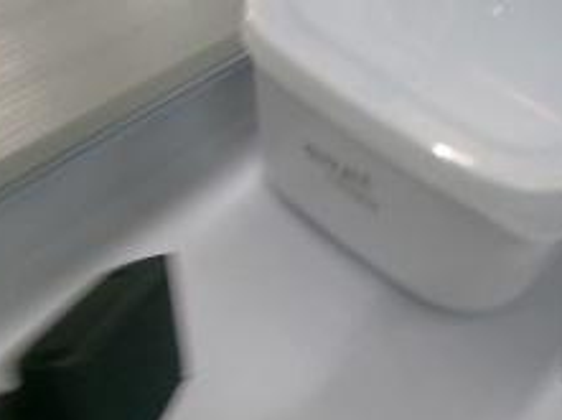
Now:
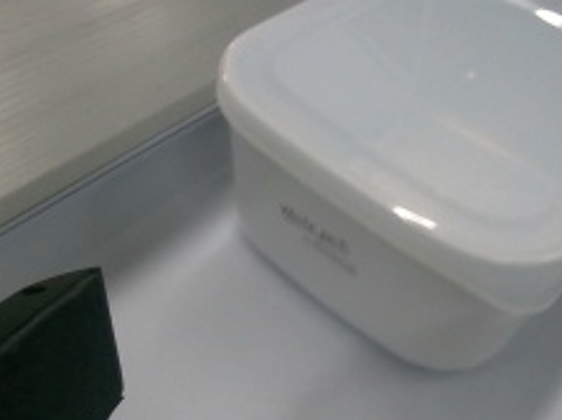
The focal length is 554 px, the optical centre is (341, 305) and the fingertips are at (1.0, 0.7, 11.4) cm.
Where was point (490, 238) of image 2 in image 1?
[514, 166]
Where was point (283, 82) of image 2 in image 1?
[308, 21]
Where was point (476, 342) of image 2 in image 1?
[500, 279]
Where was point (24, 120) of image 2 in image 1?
[55, 68]
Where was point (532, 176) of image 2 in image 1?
[559, 109]
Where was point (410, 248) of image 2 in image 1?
[434, 179]
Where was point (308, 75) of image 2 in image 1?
[334, 14]
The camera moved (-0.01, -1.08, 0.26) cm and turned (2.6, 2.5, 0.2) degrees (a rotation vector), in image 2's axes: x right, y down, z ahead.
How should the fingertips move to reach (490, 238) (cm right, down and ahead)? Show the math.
Same point in image 1: (514, 166)
Lens distortion: small
With the camera's turn undone = (514, 166) rotated by (-2.6, -2.5, -0.2) degrees = (486, 193)
Parallax in y = 193 − 238 = -45 px
Pixels from centre = 193 − 305 = -112 px
Depth = (focal length × move down − pixels from centre × move ahead) ÷ parallax = (554 × (-1.08) − (-112) × 0.26) ÷ (-45) = (-598.32 − (-29.12)) ÷ (-45) = -569.2 ÷ (-45) = 12.6 cm
Right of the camera = (x − centre x) × depth ÷ focal length = (490 − 341) × 12.6 ÷ 554 = 3.4 cm
Down from the camera = (y − centre y) × depth ÷ focal length = (238 − 305) × 12.6 ÷ 554 = -1.5 cm
Offset = (right, down, depth) − fingertips = (3.4, -1.5, 12.6) − (1.0, 0.7, 11.4) = (2.4, -2.2, 1.2) cm
If I closed now, would that point be between the fingertips? no
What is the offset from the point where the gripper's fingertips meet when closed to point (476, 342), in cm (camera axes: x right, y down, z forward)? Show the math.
Same point in image 1: (500, 279)
Lens distortion: small
With the camera's turn undone = (500, 279) rotated by (-2.6, -2.5, -0.2) degrees = (474, 304)
Parallax in y = 304 − 342 = -38 px
Pixels from centre = 304 − 305 = -1 px
Depth = (focal length × move down − pixels from centre × move ahead) ÷ parallax = (554 × (-1.08) − (-1) × 0.26) ÷ (-38) = (-598.32 − (-0.26)) ÷ (-38) = -598.06 ÷ (-38) = 15.7 cm
Right of the camera = (x − centre x) × depth ÷ focal length = (476 − 341) × 15.7 ÷ 554 = 3.8 cm
Down from the camera = (y − centre y) × depth ÷ focal length = (342 − 305) × 15.7 ÷ 554 = 1.0 cm
Offset = (right, down, depth) − fingertips = (3.8, 1.0, 15.7) − (1.0, 0.7, 11.4) = (2.8, 0.3, 4.3) cm
If I closed now, would that point be between the fingertips? no
